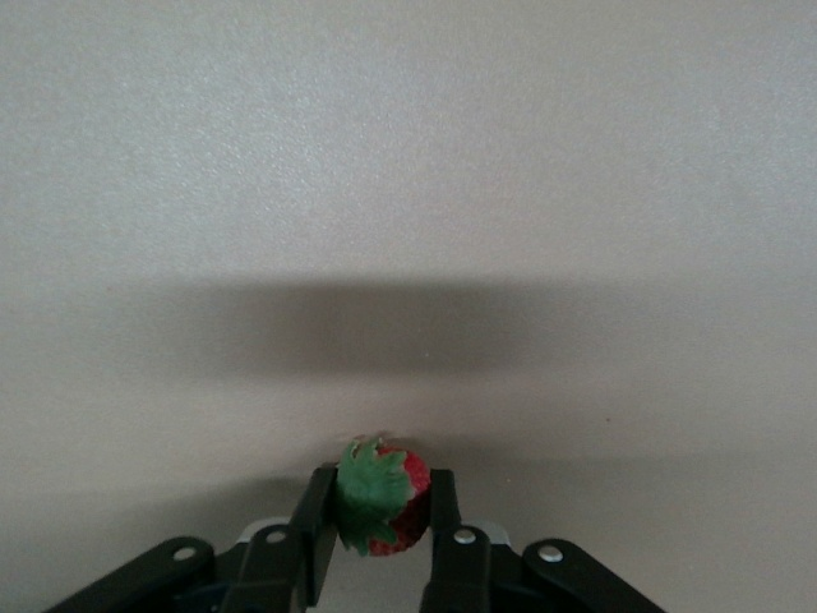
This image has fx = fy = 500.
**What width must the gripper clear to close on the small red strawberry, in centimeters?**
2.7 centimetres

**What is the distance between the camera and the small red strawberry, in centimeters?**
13.8 centimetres

